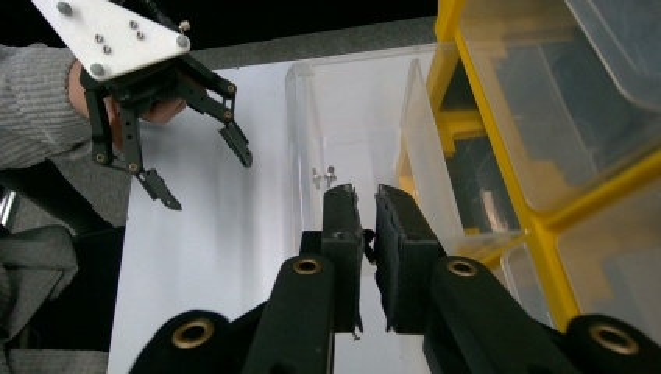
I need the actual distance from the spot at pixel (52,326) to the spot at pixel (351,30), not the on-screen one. approx. 123.4 centimetres
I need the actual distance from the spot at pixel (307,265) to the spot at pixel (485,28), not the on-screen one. approx. 17.3 centimetres
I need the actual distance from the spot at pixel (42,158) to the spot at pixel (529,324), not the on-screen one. approx. 47.1 centimetres
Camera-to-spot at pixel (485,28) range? approx. 18.1 centimetres
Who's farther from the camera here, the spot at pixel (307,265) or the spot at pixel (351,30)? the spot at pixel (351,30)
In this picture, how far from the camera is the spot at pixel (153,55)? approx. 21.8 centimetres
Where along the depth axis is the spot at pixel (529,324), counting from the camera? approx. 5.4 centimetres
